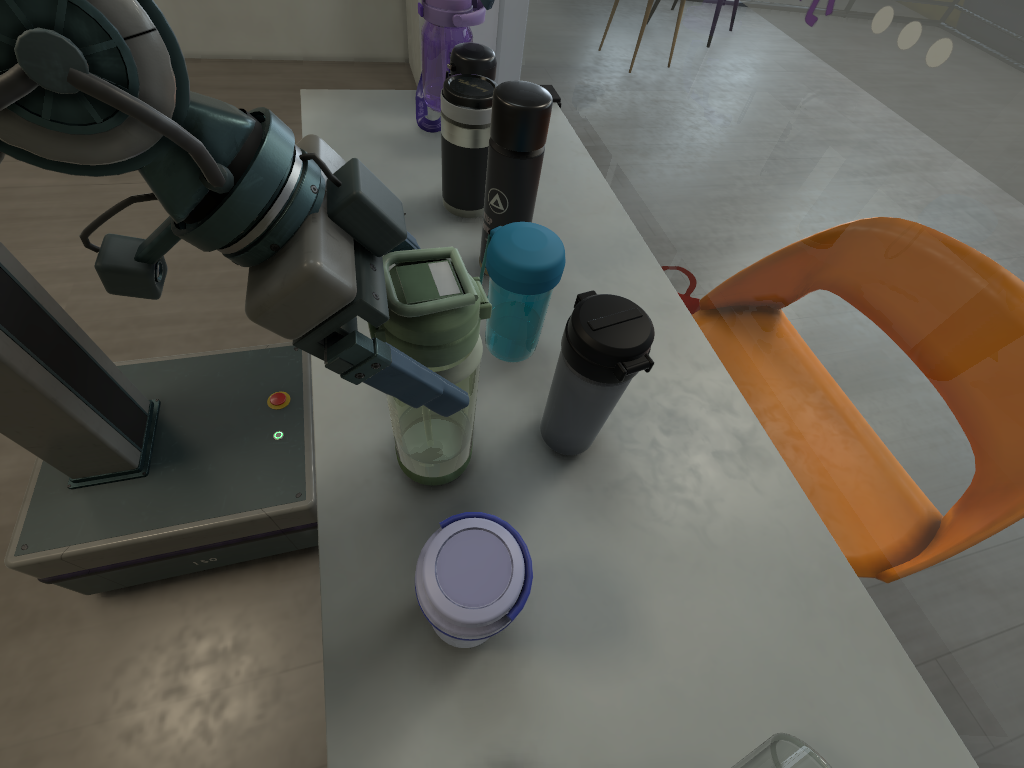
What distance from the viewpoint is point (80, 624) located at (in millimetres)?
984

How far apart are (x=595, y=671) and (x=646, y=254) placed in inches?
22.17

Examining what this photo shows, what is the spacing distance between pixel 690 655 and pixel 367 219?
16.70 inches

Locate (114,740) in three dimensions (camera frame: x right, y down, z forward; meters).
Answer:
(-0.751, 0.674, 0.887)

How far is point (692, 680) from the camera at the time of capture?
0.394 meters

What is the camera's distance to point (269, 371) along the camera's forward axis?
3.577ft

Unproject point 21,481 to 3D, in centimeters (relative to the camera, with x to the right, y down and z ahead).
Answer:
(-118.5, 23.6, 113.3)

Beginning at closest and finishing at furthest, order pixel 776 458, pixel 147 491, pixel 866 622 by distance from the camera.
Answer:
1. pixel 866 622
2. pixel 776 458
3. pixel 147 491

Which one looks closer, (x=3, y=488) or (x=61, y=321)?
(x=61, y=321)

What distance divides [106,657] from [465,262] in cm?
109.6

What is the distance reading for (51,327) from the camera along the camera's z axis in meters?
0.729

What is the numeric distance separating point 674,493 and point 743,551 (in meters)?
0.082

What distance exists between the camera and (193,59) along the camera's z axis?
7.919 feet

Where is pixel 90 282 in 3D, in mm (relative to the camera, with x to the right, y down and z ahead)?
(-1353, -326, 1505)

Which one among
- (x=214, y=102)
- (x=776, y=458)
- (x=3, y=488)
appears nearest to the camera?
(x=214, y=102)

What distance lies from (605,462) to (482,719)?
0.256 metres

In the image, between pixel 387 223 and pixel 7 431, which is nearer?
pixel 387 223

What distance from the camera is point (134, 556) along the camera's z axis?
89.5 centimetres

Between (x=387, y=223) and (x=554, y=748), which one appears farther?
(x=554, y=748)

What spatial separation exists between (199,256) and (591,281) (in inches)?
61.53

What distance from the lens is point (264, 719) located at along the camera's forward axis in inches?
36.63

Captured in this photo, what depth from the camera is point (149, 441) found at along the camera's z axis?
0.953 metres

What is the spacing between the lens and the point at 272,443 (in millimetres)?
990
